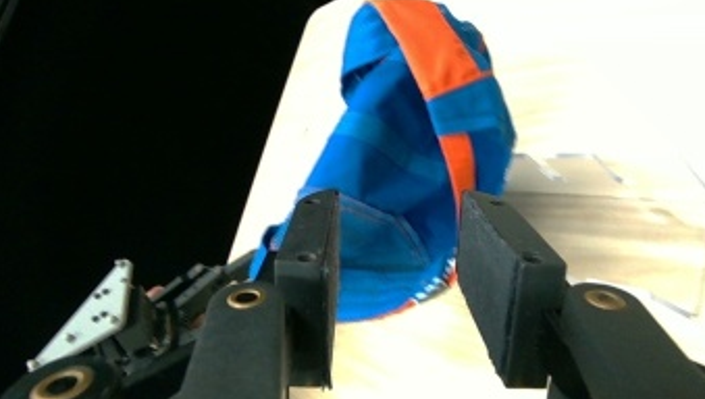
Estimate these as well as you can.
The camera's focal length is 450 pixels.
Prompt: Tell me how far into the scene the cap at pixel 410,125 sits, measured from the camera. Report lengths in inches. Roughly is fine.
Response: ~10 in

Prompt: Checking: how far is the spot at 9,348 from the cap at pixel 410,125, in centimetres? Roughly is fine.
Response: ~125 cm

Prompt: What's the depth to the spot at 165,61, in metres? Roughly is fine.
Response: ~1.26 m

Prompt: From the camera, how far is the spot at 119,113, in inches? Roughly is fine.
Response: ~47 in

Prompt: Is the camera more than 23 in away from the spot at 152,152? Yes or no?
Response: yes

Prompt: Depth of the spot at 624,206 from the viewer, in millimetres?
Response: ~268 mm

